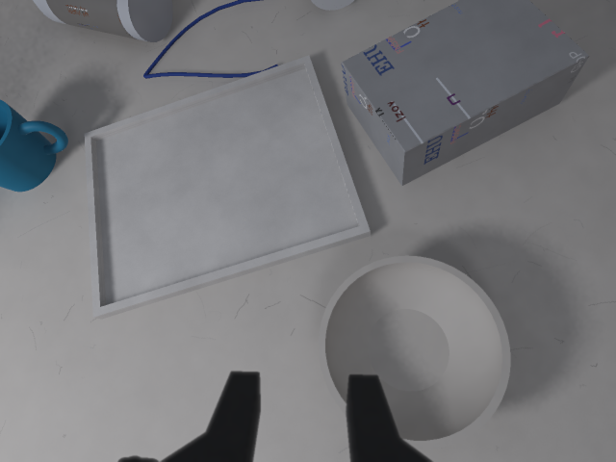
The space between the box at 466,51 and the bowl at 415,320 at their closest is 0.074 metres.
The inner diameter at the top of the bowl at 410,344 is 0.114 metres.
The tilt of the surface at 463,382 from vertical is 50°.
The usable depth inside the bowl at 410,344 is 0.034 metres.
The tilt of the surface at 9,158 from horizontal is 86°.
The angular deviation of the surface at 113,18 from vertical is 19°.
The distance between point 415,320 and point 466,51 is 0.214 metres.
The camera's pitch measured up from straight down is 23°.
